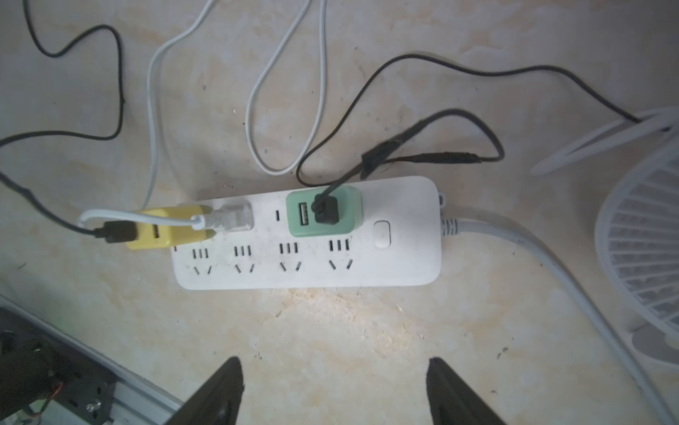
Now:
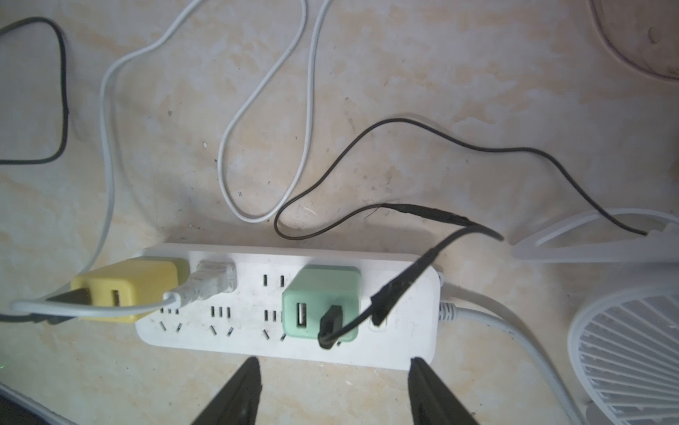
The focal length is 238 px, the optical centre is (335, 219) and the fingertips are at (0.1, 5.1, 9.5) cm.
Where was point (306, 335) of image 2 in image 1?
[310, 230]
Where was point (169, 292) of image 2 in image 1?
[195, 215]
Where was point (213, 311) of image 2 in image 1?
[236, 251]
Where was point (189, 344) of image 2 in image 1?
[219, 285]
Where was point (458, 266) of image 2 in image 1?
[477, 196]
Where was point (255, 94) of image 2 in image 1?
[274, 58]
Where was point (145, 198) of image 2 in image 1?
[187, 165]
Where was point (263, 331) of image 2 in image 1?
[280, 263]
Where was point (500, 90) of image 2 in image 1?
[505, 14]
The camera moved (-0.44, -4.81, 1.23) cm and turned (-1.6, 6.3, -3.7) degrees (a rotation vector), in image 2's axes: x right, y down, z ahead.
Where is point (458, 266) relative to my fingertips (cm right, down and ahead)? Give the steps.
In image 1: (477, 196)
Lens distortion: small, but non-square pixels can throw off triangulation
Estimated depth ≈ 17.8 cm
Right of the camera ≈ 9.2 cm
Down from the camera ≈ 3.2 cm
Offset = (right, down, depth) - fingertips = (9.2, 3.2, 17.8) - (0.1, 5.1, 9.5) = (9.1, -1.9, 8.3) cm
Would closing now pinch that exact spot? no
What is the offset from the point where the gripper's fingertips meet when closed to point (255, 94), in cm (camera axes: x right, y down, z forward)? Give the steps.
In image 1: (274, 58)
Lens distortion: small
Without the rotation = (274, 58) rotated by (1.6, -6.3, 3.7) degrees = (255, 38)
Parallax in y = 38 - 94 = -56 px
Pixels from centre = 38 - 219 = -181 px
Depth = (focal length * move down - pixels from centre * move ahead) / parallax = (238 * (-4.81) - (-181) * 1.23) / (-56) = (-1144.78 - (-222.63)) / (-56) = -922.15 / (-56) = 16.5 cm
Right of the camera ≈ -5.5 cm
Down from the camera ≈ -8.0 cm
Offset = (right, down, depth) - fingertips = (-5.5, -8.0, 16.5) - (0.1, 5.1, 9.5) = (-5.6, -13.1, 7.0) cm
Would closing now pinch that exact spot? no
